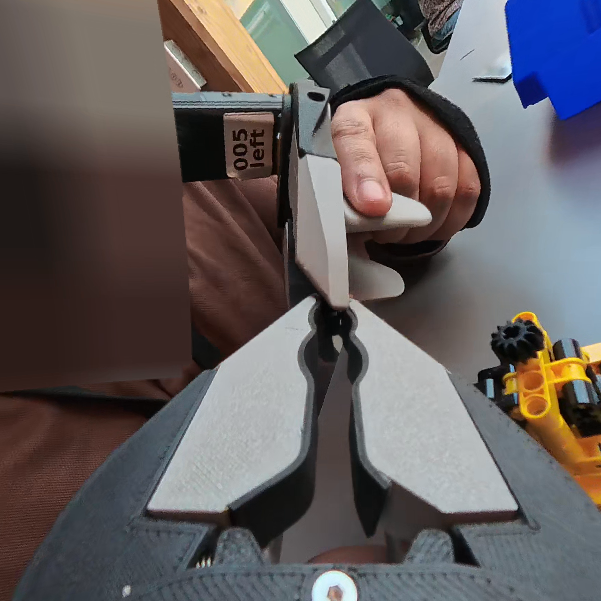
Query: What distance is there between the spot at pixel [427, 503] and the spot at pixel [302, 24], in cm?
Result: about 525.0 cm
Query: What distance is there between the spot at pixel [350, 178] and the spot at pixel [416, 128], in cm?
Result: about 6.7 cm
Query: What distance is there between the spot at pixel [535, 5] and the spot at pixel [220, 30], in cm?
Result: about 86.2 cm
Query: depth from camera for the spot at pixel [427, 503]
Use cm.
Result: about 6.0 cm
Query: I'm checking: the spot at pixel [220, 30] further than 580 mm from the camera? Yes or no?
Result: yes
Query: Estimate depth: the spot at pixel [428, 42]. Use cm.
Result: about 284.0 cm
